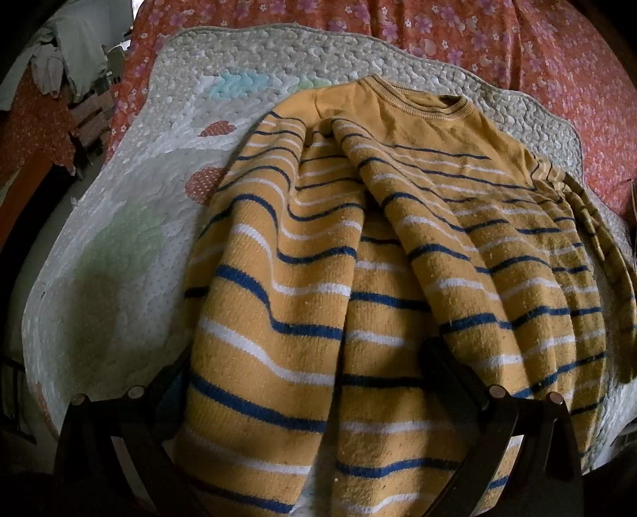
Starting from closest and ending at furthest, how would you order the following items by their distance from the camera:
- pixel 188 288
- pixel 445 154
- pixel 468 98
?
1. pixel 188 288
2. pixel 445 154
3. pixel 468 98

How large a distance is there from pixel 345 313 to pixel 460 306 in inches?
2.10

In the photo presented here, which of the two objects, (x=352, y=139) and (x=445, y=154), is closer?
(x=352, y=139)

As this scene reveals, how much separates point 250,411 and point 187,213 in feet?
0.499

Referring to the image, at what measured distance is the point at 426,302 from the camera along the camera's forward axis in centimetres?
11.0

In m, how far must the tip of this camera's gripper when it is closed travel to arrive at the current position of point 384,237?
0.065

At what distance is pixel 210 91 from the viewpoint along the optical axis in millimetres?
277

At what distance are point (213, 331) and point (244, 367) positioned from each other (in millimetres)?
17

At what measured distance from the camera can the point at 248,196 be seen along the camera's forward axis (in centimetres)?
11.8

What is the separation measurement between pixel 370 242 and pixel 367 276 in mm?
24

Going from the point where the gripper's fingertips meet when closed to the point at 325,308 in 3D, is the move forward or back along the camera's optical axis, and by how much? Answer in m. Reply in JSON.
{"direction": "back", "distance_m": 0.024}

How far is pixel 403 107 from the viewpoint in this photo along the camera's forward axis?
261 mm

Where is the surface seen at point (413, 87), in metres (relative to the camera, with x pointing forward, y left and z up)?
(0.272, -0.146, 0.269)

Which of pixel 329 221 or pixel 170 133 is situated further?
pixel 170 133

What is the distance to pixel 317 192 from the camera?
168mm

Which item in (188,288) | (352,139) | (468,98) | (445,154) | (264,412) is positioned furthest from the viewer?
(468,98)

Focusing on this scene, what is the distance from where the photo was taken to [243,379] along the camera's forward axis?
0.251 ft

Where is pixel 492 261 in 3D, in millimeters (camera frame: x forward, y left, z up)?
(132, -117, 3)

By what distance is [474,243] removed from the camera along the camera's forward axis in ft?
0.480

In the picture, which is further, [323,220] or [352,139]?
[352,139]

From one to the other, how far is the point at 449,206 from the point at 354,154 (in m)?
0.089

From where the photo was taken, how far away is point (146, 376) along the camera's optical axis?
9.8 centimetres

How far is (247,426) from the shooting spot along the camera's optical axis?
70mm

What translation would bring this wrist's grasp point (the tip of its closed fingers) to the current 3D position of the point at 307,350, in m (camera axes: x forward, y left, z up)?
(-0.032, 0.003, -0.001)

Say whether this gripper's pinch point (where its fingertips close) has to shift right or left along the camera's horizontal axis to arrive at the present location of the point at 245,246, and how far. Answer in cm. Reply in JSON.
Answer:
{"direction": "left", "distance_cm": 2.9}

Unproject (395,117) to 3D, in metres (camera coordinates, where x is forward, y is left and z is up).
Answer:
(0.258, -0.100, 0.190)

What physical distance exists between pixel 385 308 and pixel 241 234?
7.3 cm
